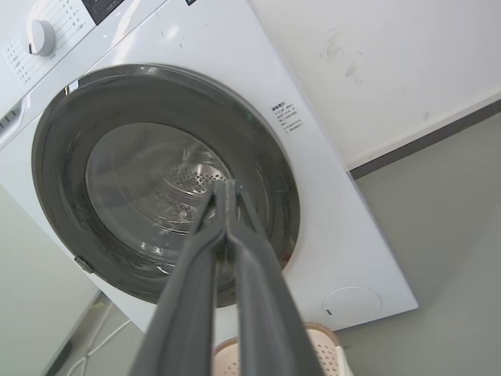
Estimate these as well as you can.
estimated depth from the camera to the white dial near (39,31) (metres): 0.44
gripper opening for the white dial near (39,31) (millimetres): 45
